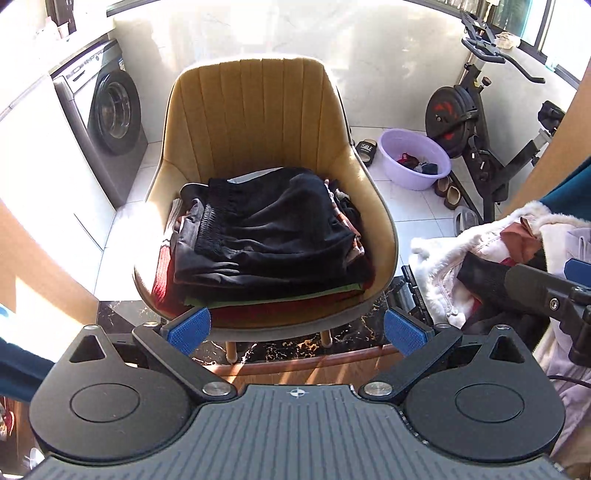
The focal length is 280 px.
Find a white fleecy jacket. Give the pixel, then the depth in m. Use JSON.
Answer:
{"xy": [454, 259], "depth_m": 0.569}

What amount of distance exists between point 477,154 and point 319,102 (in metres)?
1.066

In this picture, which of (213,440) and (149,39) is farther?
(149,39)

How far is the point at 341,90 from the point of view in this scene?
1586mm

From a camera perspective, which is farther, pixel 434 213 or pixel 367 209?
pixel 434 213

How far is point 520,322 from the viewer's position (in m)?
0.366

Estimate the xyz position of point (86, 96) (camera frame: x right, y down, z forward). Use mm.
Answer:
(-954, -665, 829)

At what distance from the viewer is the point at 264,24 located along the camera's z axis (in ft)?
3.849

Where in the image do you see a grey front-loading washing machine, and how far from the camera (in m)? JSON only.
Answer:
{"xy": [107, 115], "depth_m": 1.053}

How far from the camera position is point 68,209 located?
2.789 feet

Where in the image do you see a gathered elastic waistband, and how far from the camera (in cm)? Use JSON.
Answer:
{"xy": [210, 223], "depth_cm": 54.3}

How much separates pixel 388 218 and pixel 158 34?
158.7 cm

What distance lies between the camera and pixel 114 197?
4.025 ft

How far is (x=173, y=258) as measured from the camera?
1.665ft

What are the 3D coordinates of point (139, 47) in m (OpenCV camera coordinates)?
(-0.919, -1.139, 1.090)

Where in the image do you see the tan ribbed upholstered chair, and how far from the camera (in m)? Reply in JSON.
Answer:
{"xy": [255, 122], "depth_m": 0.634}

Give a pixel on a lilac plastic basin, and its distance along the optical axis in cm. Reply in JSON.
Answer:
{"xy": [414, 157], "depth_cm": 158.9}

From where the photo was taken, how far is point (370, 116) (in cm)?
175.7

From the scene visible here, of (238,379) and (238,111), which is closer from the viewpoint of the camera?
(238,111)

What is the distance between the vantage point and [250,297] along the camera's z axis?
1.716ft

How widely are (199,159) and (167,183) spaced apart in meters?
0.110

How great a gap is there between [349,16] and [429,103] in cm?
78.8
